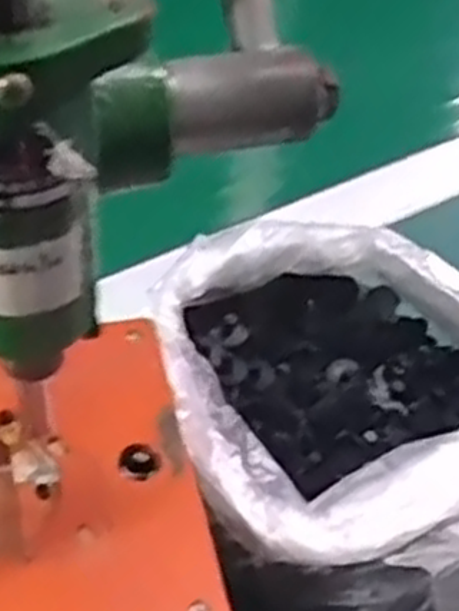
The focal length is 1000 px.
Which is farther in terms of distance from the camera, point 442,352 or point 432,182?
point 432,182

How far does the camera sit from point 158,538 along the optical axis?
1.199 ft

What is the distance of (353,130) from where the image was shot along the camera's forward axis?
3.711 feet

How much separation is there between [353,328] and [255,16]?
257mm

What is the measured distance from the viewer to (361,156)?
44.61 inches

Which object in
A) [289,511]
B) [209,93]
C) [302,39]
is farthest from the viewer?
[302,39]

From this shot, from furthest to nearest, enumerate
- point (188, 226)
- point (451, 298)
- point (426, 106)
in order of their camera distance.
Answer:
point (188, 226) > point (426, 106) > point (451, 298)

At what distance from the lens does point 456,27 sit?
942 mm

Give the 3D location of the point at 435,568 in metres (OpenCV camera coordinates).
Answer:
(0.085, 0.108, 0.405)

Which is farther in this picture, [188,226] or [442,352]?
[188,226]

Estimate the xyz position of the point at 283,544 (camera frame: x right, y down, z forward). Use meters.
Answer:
(0.022, 0.094, 0.388)

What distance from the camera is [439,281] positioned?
496 millimetres

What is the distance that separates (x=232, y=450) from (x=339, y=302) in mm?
137

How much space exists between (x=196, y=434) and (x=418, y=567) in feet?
0.349

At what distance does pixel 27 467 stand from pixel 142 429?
48 millimetres

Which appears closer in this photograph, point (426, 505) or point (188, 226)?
point (426, 505)

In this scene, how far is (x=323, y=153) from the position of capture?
117.4cm

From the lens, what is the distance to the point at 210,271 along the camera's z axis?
0.471 m

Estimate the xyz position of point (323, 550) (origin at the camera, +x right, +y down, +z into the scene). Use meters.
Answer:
(0.037, 0.096, 0.387)

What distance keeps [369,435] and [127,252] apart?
101.5 centimetres

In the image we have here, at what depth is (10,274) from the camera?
267 mm

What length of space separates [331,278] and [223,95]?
0.224 meters

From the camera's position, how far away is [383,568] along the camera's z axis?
402 mm
